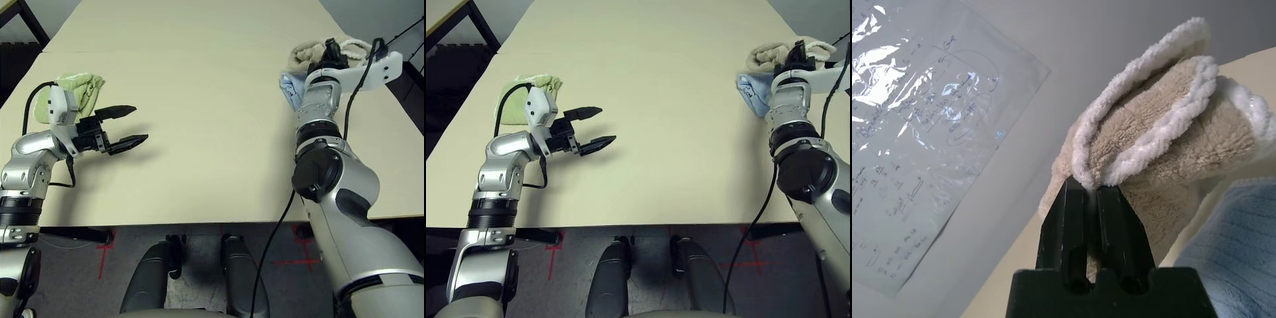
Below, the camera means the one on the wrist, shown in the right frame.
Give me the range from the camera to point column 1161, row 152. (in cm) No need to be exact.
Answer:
Roughly 10 centimeters.
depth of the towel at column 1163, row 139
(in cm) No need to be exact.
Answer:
Roughly 10 centimeters.
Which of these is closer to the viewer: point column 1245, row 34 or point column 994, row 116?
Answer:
Point column 994, row 116.
